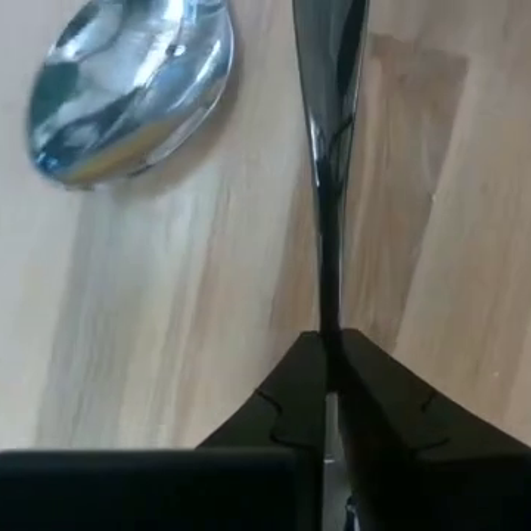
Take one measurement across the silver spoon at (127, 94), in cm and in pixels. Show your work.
Physical size ≈ 4.0 cm
Endpoints: (33, 94), (220, 94)
Size in the image = 220 - 33 = 187 px
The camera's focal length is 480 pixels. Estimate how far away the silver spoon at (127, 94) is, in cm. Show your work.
Depth = focal length * physical size / size in the image = 480 * 4.0 / 187 = 10.3 cm
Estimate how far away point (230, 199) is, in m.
0.12
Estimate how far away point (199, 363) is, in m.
0.12
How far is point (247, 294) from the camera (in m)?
0.12
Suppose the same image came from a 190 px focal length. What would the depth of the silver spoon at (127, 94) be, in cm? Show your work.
Depth = focal length * physical size / size in the image = 190 * 4.0 / 187 = 4.1 cm
